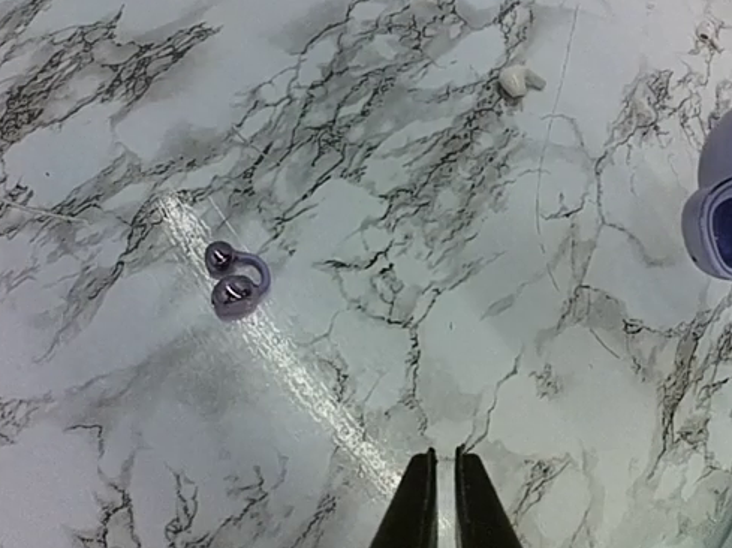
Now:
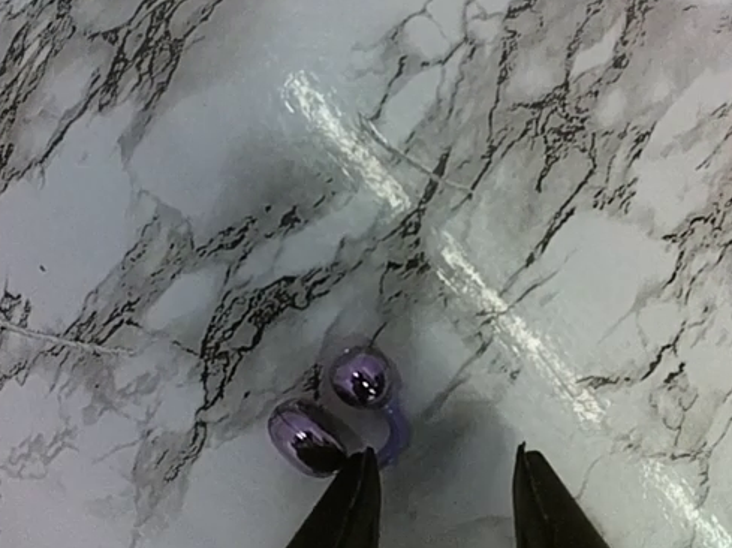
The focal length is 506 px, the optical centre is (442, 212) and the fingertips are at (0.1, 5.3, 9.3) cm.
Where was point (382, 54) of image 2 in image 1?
[247, 98]
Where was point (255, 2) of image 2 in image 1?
[191, 66]
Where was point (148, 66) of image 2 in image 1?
[132, 86]
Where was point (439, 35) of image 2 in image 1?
[275, 93]
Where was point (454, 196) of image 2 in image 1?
[270, 163]
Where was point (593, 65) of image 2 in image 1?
[350, 113]
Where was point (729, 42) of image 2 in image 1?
[434, 108]
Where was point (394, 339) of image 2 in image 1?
[232, 225]
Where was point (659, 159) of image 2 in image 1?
[381, 159]
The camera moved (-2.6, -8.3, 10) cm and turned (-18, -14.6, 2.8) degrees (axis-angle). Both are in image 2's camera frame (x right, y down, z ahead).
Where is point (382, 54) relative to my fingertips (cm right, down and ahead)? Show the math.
In image 1: (247, 98)
Lens distortion: noticeable, but triangulation still works here
Without the rotation = (247, 98) rotated by (18, 14.6, -2.8) degrees = (361, -66)
Shift in y = -66 - 54 = -120 px
Pixels from centre = -66 - 212 = -278 px
Depth = (focal length × move down - pixels from centre × move ahead) / shift = (506 × (-8.3) - (-278) × 10) / (-120) = (-4199.8 - (-2780)) / (-120) = -1419.8 / (-120) = 11.8 cm
Right of the camera = (x - centre x) × depth / focal length = (382 - 442) × 11.8 / 506 = -1.4 cm
Down from the camera = (y - centre y) × depth / focal length = (54 - 212) × 11.8 / 506 = -3.7 cm
Offset = (right, down, depth) - fingertips = (-1.4, -3.7, 11.8) - (0.1, 5.3, 9.3) = (-1.5, -9.0, 2.5) cm
Would closing now pinch that exact spot? no
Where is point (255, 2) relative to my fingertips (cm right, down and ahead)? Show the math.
In image 1: (191, 66)
Lens distortion: noticeable, but triangulation still works here
Without the rotation = (191, 66) rotated by (18, 14.6, -2.8) degrees = (303, -95)
Shift in y = -95 - 2 = -97 px
Pixels from centre = -95 - 212 = -307 px
Depth = (focal length × move down - pixels from centre × move ahead) / shift = (506 × (-8.3) - (-307) × 10) / (-97) = (-4199.8 - (-3070)) / (-97) = -1129.8 / (-97) = 11.6 cm
Right of the camera ≈ -4.8 cm
Down from the camera ≈ -5.4 cm
Offset = (right, down, depth) - fingertips = (-4.8, -5.4, 11.6) - (0.1, 5.3, 9.3) = (-4.9, -10.7, 2.3) cm
Would closing now pinch that exact spot? no
